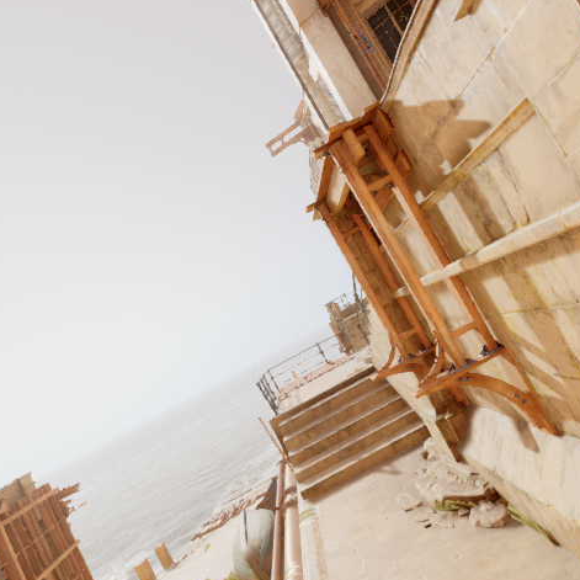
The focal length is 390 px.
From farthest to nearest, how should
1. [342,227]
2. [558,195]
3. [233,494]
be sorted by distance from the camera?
[233,494]
[342,227]
[558,195]

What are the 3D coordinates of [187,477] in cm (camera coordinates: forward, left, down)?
(4609, 1241, 2277)

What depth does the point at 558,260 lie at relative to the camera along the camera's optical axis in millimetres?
2678

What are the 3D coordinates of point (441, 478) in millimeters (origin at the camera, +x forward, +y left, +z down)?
(5521, -2152, 2699)

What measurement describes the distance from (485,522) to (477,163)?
4.02 metres

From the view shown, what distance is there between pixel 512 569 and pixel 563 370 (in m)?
2.15

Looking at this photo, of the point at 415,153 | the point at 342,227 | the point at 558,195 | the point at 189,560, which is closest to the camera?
the point at 558,195

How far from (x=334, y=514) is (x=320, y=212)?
198 inches

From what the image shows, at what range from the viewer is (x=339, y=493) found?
7248 millimetres

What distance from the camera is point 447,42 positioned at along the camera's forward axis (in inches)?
109

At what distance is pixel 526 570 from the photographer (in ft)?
11.9

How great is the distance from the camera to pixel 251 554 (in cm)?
865

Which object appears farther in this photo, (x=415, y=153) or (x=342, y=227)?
(x=342, y=227)

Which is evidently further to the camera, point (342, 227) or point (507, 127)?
point (342, 227)

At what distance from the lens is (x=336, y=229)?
580 cm

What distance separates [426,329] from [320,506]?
398cm

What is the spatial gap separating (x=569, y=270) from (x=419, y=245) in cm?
200

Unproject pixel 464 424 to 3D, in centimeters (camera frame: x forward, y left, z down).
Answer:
(545, -243, 189)

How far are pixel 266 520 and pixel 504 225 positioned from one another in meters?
10.3

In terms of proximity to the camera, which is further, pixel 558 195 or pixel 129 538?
pixel 129 538

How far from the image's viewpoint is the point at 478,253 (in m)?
3.26

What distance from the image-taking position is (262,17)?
13.7 metres

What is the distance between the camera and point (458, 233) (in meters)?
3.66
